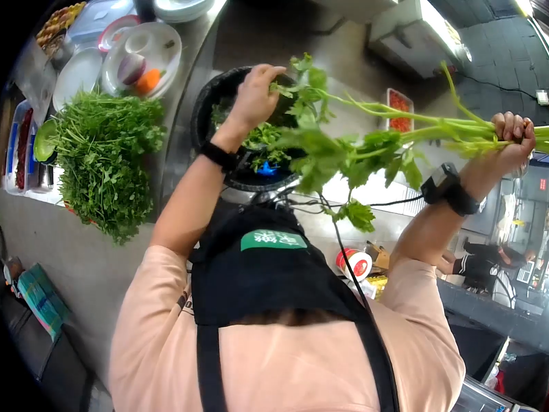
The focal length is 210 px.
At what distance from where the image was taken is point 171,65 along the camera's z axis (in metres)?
0.481

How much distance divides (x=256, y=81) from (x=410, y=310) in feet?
1.391

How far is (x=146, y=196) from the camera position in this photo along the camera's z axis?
45.3 cm

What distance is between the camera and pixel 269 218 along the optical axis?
0.506 meters

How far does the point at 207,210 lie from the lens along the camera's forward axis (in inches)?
11.63

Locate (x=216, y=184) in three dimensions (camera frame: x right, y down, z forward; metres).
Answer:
(-0.088, -0.032, 0.312)

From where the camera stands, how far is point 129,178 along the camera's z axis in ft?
1.239

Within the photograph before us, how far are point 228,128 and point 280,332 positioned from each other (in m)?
0.286

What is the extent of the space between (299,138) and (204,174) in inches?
6.06

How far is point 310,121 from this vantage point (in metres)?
0.215

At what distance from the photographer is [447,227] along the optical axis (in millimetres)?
255

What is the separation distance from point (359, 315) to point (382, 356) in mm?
67

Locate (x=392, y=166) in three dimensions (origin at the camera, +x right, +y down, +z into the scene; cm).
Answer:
(15.2, -5.2, 24.0)

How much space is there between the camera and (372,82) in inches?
67.96

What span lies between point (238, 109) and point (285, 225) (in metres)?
0.292

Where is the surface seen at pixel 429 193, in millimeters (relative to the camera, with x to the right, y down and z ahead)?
(231, -20, 254)

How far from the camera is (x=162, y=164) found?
20.76 inches

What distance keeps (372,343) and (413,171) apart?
0.213m
